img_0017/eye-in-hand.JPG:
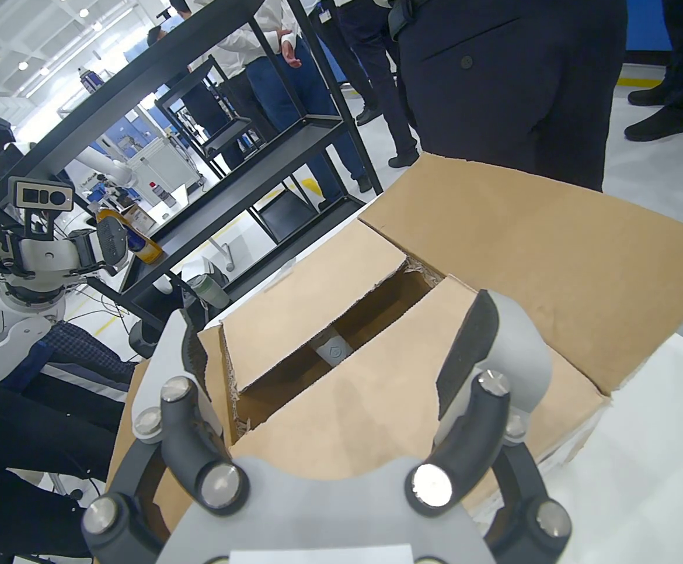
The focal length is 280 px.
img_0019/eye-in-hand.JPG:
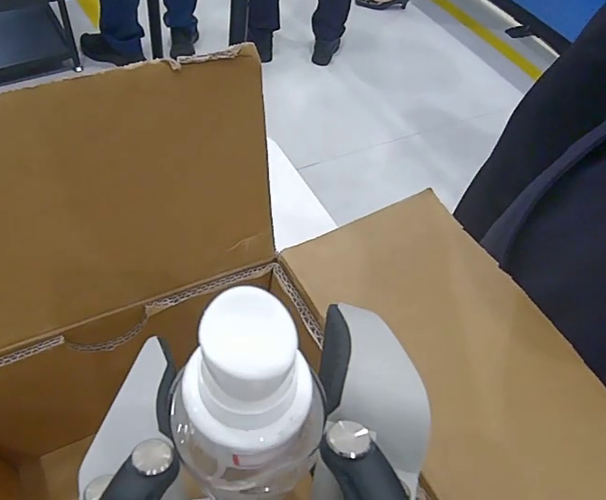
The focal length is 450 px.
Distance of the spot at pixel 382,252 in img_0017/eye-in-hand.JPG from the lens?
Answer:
around 0.295 meters
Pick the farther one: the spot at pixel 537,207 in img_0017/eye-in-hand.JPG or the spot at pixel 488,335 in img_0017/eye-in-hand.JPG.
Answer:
the spot at pixel 537,207 in img_0017/eye-in-hand.JPG
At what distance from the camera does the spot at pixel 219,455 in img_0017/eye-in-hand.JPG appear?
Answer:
around 0.063 meters
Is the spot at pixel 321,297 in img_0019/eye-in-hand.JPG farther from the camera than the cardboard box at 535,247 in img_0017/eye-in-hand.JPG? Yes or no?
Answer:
yes
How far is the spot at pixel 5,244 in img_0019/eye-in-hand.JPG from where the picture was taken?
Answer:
around 0.201 meters
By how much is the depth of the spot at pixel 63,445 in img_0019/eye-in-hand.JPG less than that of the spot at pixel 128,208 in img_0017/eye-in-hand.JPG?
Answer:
1.040 meters
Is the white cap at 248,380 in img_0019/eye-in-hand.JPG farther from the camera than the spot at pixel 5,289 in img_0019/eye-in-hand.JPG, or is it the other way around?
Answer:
the spot at pixel 5,289 in img_0019/eye-in-hand.JPG
